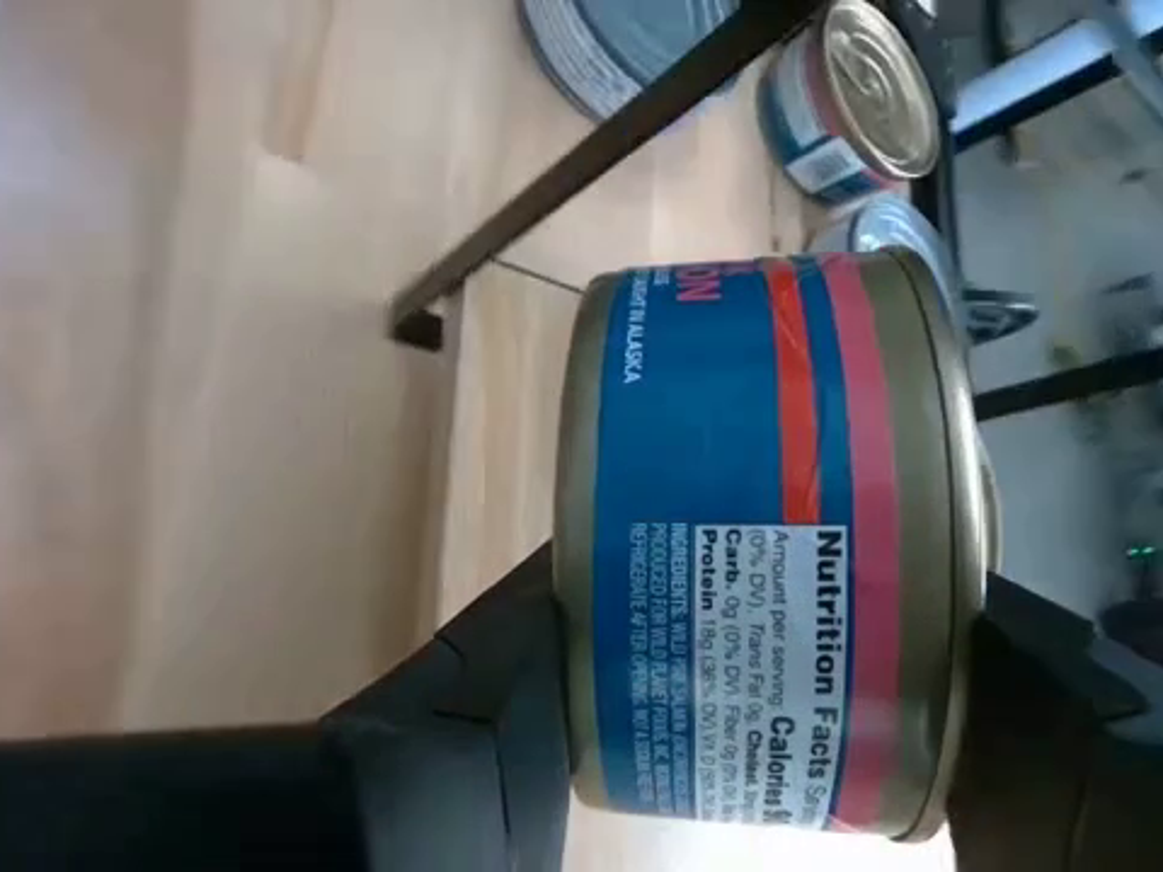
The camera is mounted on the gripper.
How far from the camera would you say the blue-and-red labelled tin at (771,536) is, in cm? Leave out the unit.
8.1
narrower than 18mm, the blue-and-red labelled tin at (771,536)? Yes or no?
No
